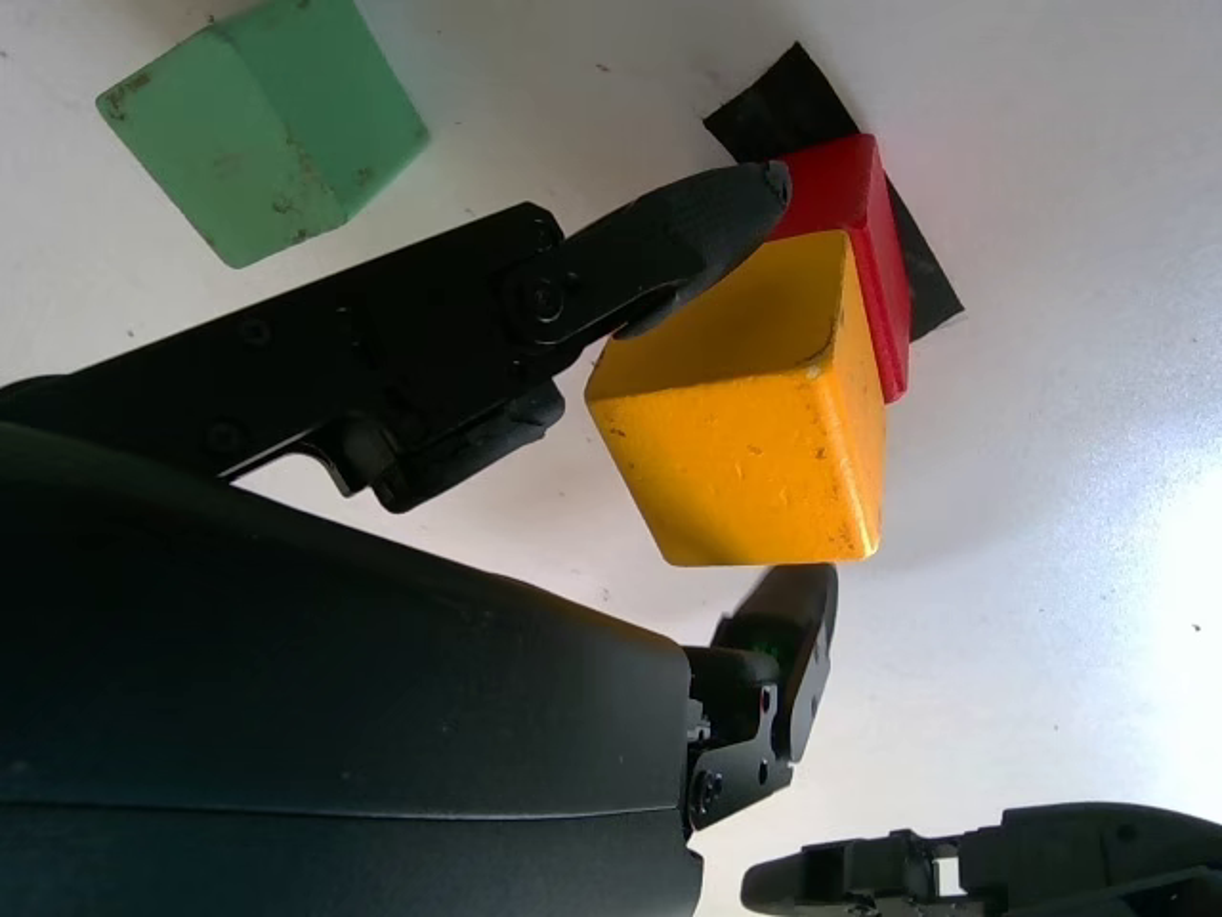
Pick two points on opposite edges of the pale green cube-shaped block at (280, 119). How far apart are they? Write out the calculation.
Real span ≈ 6.5 cm
Endpoints: (168, 195), (382, 52)
Apparent span = √((382 − 168)² + (195 − 52)²) = 257 px
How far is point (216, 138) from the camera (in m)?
0.170
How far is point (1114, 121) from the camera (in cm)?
17.1
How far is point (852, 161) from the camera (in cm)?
17.4
